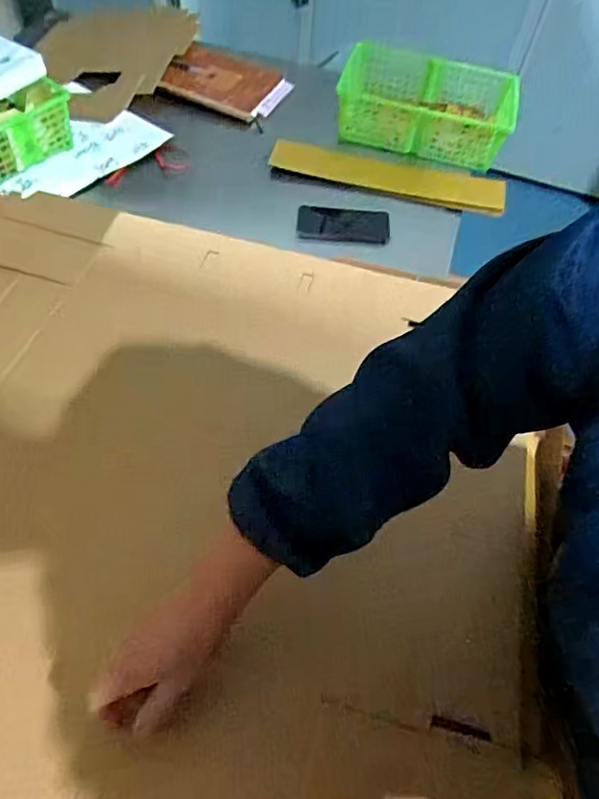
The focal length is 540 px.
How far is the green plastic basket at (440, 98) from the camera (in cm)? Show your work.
Opposite edges: (336, 87), (515, 127)
True size: about 37.5 cm
Size in pixels = sqrt((515 - 336)^2 + (127 - 87)^2) = 183 px
Depth = focal length * true size / size in pixels = 540 * 37.5 / 183 = 110.7 cm
